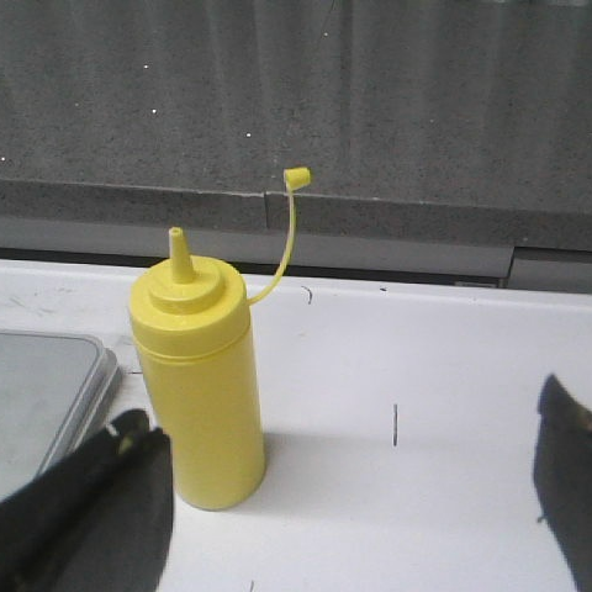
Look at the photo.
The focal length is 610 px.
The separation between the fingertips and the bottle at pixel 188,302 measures 7.8 in.
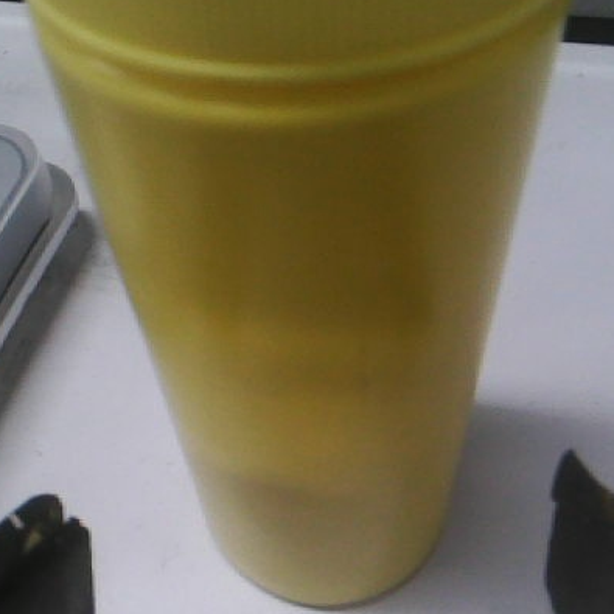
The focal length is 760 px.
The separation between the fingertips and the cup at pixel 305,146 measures 2.5 in.
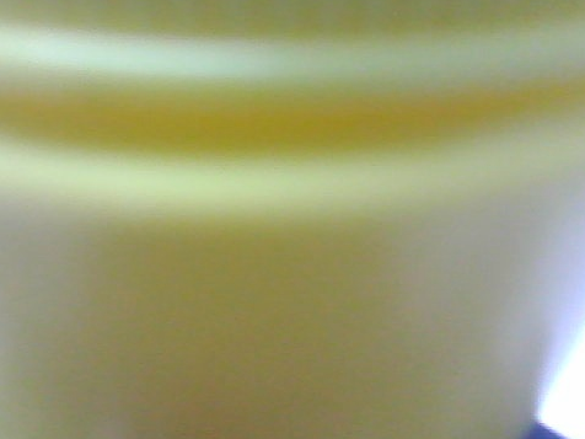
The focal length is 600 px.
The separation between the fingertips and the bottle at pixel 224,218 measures 1.7 in.
